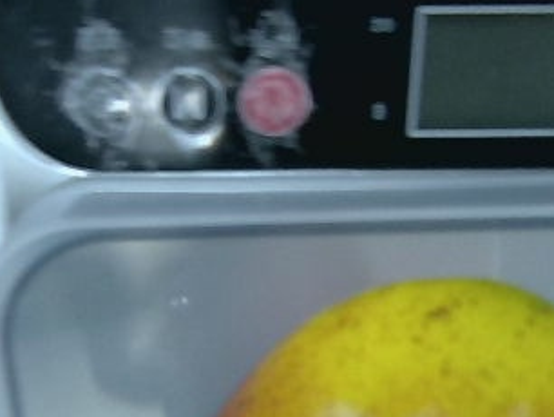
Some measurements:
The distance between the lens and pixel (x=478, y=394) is 12.3 centimetres.
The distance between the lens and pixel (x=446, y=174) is 17.5 centimetres.
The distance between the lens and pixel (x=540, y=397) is 12.6 centimetres.
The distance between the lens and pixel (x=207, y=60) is 16.7 centimetres.
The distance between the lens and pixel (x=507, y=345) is 13.0 centimetres.
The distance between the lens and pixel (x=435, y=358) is 12.7 centimetres.
